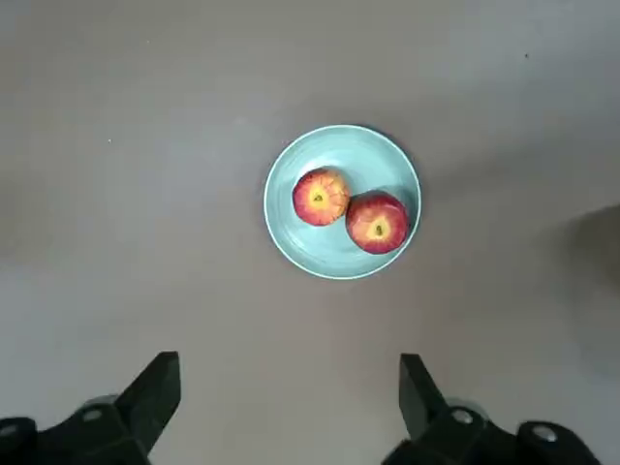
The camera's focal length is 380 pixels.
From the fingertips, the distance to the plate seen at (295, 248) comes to 0.36 metres.
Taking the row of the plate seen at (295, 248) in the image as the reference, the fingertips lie below it.
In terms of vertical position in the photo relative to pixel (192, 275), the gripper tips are further down.
